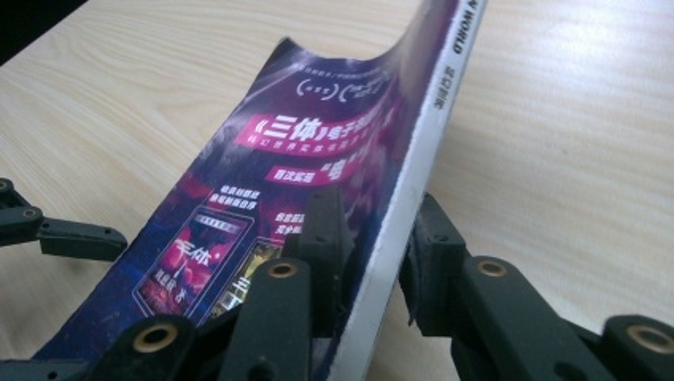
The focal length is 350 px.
As for the magazine at pixel (302, 150) and pixel (37, 156), the farther away is pixel (37, 156).
Depth-wise, of pixel (34, 270) and pixel (162, 308), the nearer is pixel (162, 308).
The depth of pixel (479, 186) is 171 mm.
Along the depth axis, pixel (154, 48) lies beyond pixel (50, 345) by 143 mm.
From where the picture was taken, pixel (248, 100) is about 241 mm away.
